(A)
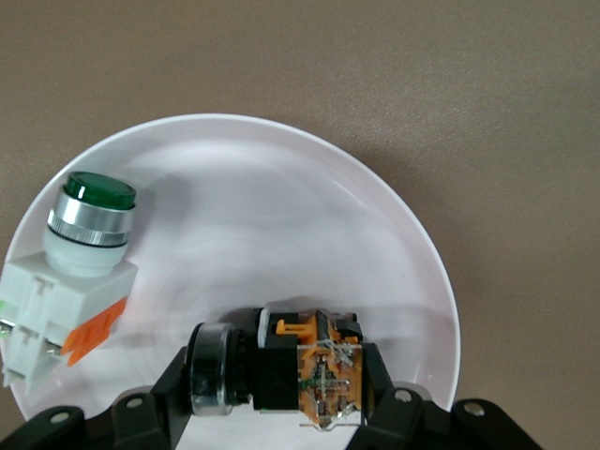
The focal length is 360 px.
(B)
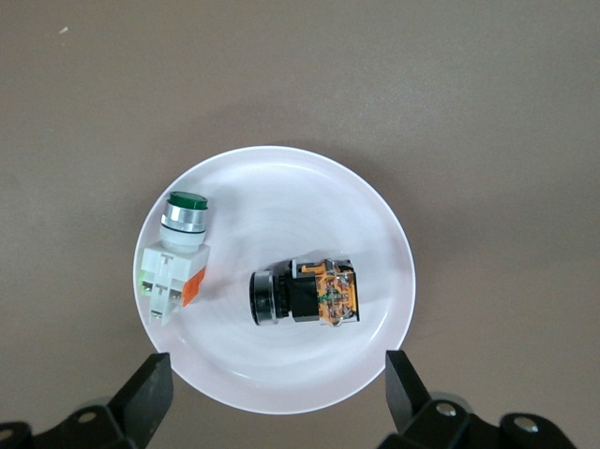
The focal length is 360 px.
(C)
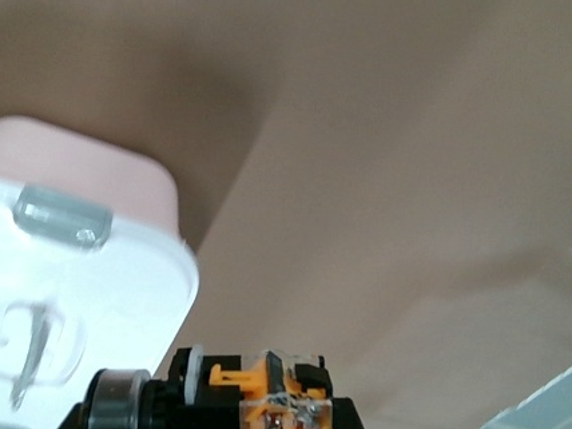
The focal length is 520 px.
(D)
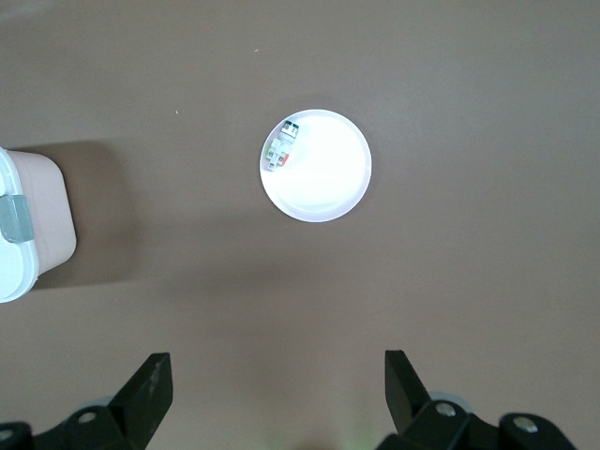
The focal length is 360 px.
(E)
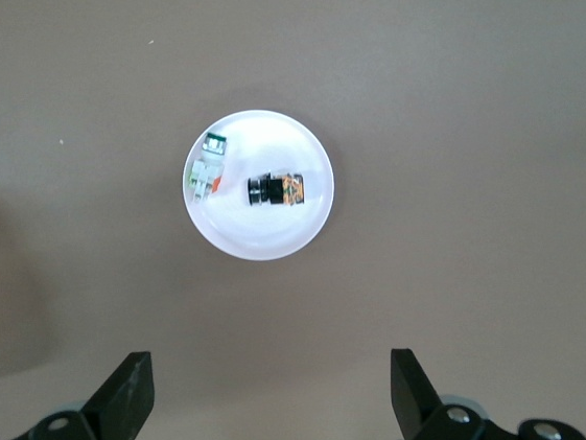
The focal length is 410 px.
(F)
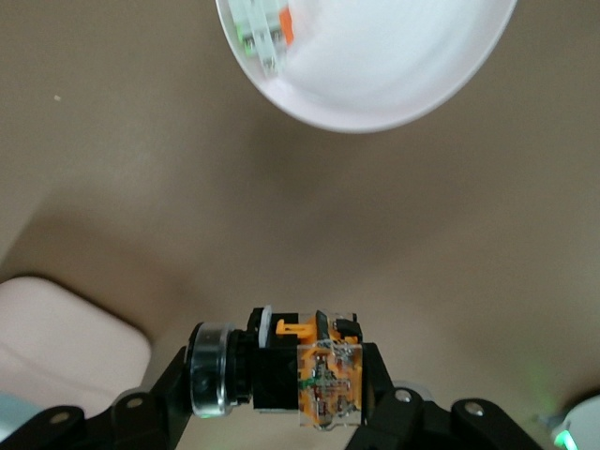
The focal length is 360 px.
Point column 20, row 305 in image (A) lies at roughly 0.125 metres from the camera.
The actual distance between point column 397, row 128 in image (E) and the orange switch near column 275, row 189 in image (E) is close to 0.167 metres.
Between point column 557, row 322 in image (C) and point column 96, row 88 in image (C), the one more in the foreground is point column 96, row 88 in image (C).
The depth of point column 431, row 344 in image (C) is 0.749 metres.
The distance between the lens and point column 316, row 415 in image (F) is 0.133 metres.
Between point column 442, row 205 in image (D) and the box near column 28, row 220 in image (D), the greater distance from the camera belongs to point column 442, row 205 in image (D).
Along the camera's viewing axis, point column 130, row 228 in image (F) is 0.373 metres out.
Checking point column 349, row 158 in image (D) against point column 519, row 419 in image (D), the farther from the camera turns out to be point column 349, row 158 in image (D).
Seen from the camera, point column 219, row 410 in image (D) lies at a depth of 0.704 metres.
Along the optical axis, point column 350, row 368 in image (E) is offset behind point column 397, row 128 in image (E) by 0.079 metres.
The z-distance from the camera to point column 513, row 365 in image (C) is 0.801 metres.
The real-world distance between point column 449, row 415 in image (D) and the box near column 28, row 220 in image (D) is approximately 0.586 metres.
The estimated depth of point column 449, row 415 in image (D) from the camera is 0.101 metres.
